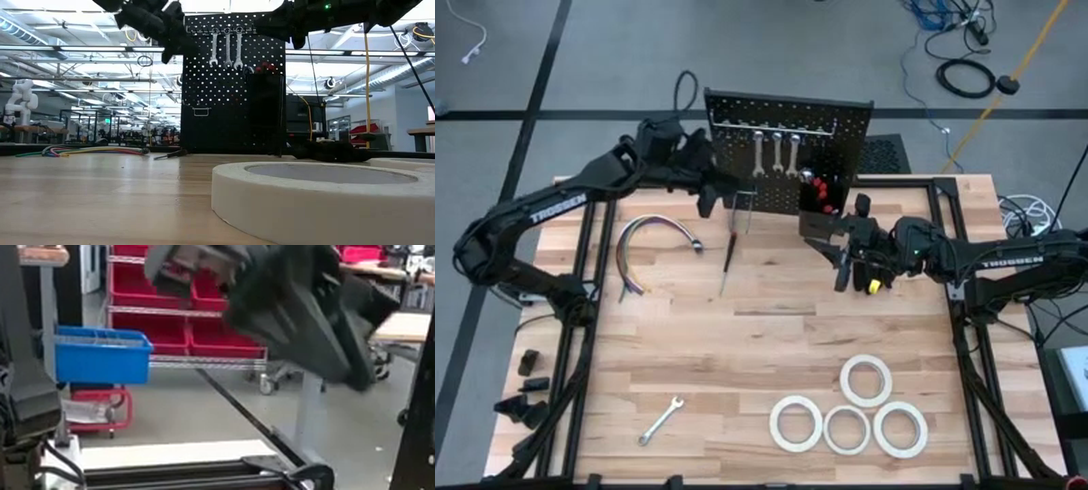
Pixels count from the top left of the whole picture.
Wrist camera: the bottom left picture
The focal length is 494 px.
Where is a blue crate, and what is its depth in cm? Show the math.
Pixel: (99, 356)
Opposite edges: (55, 355), (149, 355)
Apparent size = 149 − 55 = 94 px
Physical size ≈ 47.8 cm
Depth = focal length × physical size ÷ apparent size = 494 × 47.8 ÷ 94 = 251.2 cm
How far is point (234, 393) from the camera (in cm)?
368.3
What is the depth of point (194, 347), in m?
3.625
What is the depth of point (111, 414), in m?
2.735
